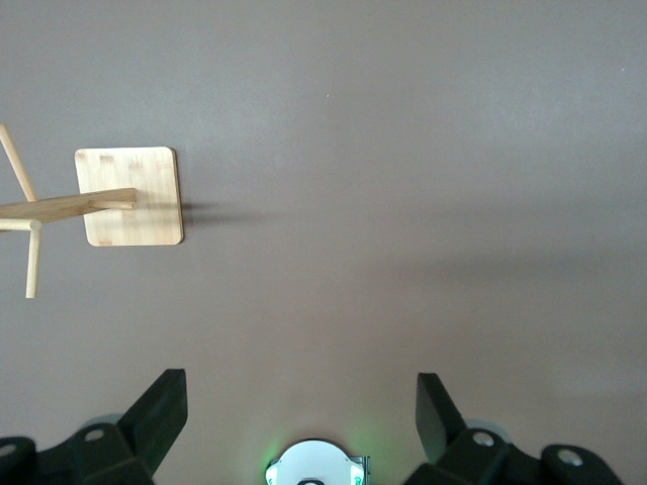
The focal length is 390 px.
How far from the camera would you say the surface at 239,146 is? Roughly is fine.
Approx. 63 centimetres
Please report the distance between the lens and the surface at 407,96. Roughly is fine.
Approx. 61 centimetres
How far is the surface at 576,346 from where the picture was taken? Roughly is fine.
Approx. 70 centimetres
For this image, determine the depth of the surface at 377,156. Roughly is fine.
Approx. 63 centimetres
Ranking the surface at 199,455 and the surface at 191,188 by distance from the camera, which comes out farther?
The surface at 199,455
